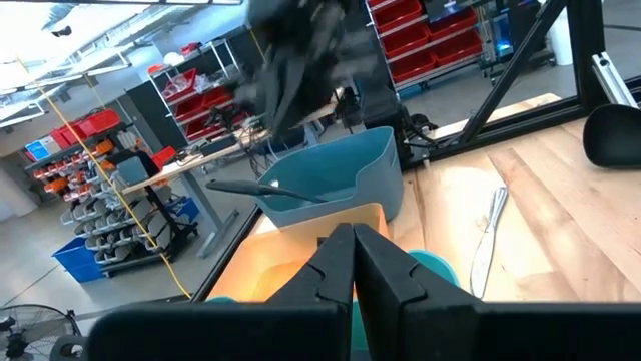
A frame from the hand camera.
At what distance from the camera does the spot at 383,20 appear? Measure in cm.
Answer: 358.9cm, roughly.
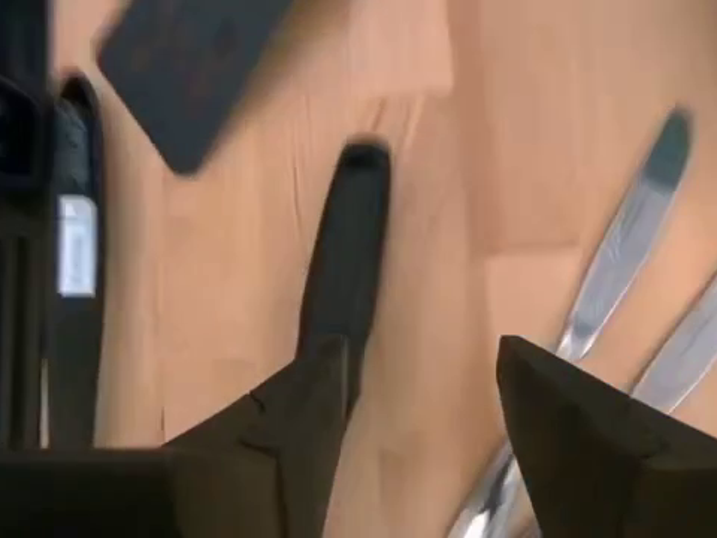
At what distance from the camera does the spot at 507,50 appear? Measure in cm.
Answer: 22.4cm, roughly.
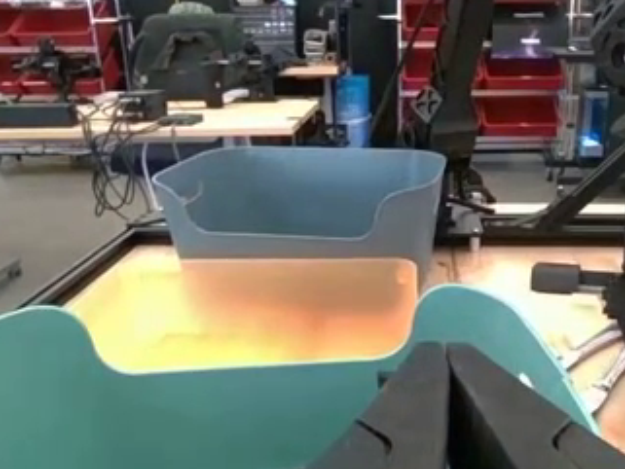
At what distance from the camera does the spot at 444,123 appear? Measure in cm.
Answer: 68.7cm, roughly.
